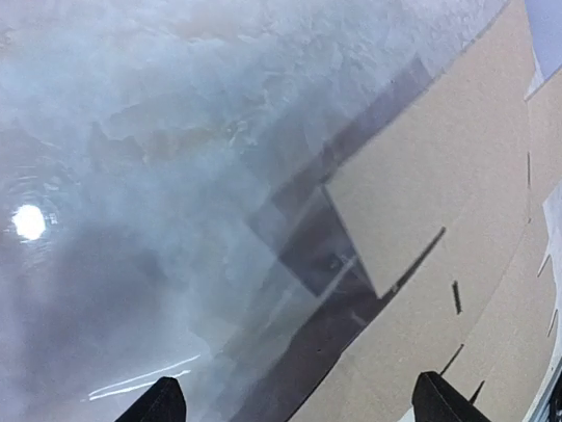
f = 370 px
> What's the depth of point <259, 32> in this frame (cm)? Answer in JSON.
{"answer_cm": 17.0}
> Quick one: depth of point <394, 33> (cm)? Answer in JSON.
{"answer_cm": 23.5}
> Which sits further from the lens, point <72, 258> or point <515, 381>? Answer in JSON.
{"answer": "point <515, 381>"}
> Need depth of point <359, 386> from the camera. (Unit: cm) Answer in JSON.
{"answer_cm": 17.3}
